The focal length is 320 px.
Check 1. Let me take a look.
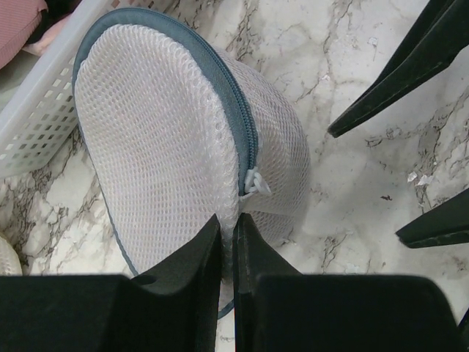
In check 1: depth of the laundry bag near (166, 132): 0.147 m
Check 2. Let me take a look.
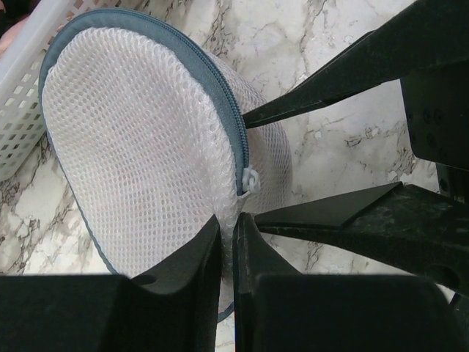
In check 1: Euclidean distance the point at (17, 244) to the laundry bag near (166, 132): 0.286 m
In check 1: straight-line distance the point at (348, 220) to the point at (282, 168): 0.121 m
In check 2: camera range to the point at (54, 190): 0.304 m
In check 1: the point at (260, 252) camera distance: 0.094 m
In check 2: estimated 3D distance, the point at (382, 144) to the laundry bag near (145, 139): 0.189 m
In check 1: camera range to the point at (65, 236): 0.321 m
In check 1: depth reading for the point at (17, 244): 0.335 m
